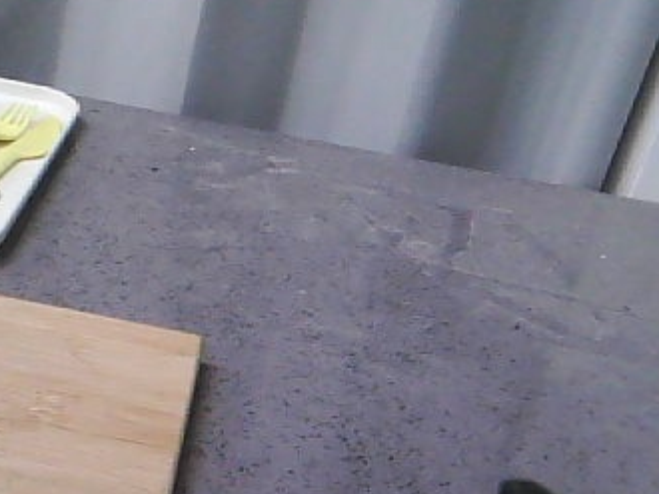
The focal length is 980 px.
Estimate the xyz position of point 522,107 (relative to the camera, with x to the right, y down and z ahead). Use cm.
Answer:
(14.4, -10.5, 77.9)

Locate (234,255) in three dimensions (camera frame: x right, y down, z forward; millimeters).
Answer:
(-54, 4, 558)

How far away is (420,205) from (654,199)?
204mm

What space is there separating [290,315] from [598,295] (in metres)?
0.205

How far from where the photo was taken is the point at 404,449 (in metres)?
0.424

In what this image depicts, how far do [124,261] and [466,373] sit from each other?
0.614 feet

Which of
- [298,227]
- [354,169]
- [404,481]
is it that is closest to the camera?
[404,481]

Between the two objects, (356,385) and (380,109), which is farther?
(380,109)

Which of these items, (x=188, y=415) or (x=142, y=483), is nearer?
(x=142, y=483)

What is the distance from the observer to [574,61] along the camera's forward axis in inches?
30.00

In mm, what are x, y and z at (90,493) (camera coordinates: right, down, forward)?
(-82, 85, 328)

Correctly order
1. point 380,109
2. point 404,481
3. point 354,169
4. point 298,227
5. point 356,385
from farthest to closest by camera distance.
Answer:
point 380,109 > point 354,169 > point 298,227 > point 356,385 > point 404,481

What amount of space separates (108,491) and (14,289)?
0.566ft

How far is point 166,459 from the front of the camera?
0.353 metres

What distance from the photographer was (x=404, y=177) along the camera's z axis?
2.395 ft

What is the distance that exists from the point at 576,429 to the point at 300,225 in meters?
0.218

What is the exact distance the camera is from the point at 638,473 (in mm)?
449

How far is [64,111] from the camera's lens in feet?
2.226

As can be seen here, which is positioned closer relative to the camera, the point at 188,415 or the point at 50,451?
the point at 50,451

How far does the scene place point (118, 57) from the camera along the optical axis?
0.764 metres

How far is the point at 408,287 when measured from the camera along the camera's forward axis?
22.38 inches

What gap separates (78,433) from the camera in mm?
356

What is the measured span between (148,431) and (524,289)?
29.7cm
